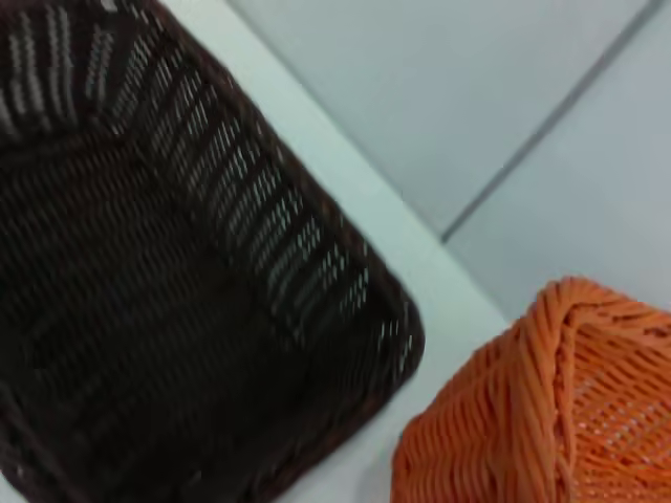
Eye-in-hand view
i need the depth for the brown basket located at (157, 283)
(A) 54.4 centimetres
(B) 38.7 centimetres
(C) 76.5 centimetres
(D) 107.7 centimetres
B
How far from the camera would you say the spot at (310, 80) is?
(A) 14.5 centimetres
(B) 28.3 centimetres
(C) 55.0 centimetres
C
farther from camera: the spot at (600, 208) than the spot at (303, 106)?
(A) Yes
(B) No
B
